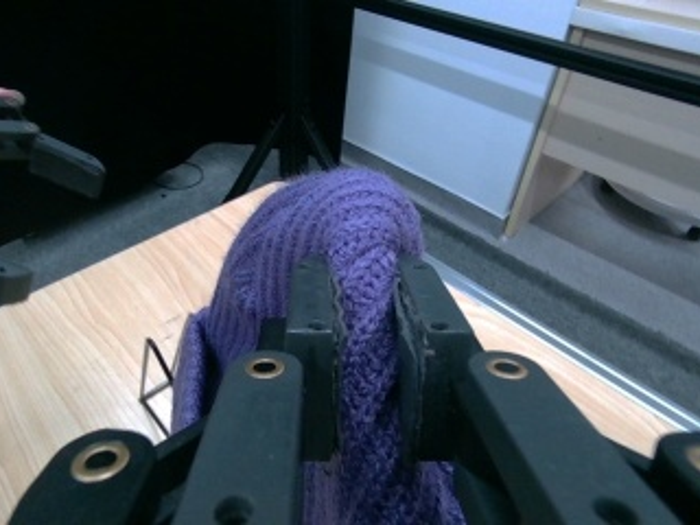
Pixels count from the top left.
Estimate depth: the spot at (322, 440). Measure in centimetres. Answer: About 7.9 cm
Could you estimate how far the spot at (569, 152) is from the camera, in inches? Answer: About 54.5 in
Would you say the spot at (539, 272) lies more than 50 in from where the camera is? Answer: Yep
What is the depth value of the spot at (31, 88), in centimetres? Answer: About 126.5 cm
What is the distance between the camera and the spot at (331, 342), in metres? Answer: About 0.077 m
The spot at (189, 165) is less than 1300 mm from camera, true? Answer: Nope
